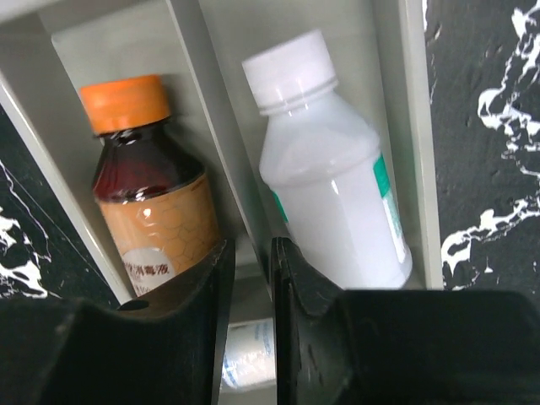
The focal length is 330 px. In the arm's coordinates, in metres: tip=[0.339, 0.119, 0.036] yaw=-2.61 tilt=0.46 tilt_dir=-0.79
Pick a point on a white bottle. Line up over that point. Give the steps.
White bottle: pixel (323, 169)
Spot straight below the gripper: (254, 237)
Offset right in the image ~ 0.028 m
Offset up in the image ~ 0.043 m
Image right, in the arm's axes = (cos(yaw), sin(yaw)) = (cos(-2.61), sin(-2.61)) = (-0.862, -0.507)
Image up, in the arm's axes = (-sin(yaw), cos(yaw)) = (0.507, -0.862)
Move = offset right * image right + offset up * image up = 0.028 * (-0.862, -0.507) + 0.043 * (0.507, -0.862) = (-0.002, -0.051) m
New position = tip + move = (0.339, 0.119) + (-0.002, -0.051) = (0.337, 0.068) m
Length of the move = sqrt((-0.002)**2 + (-0.051)**2) = 0.051 m
Lined up already (within 0.02 m)? 0.051 >= 0.02, so no
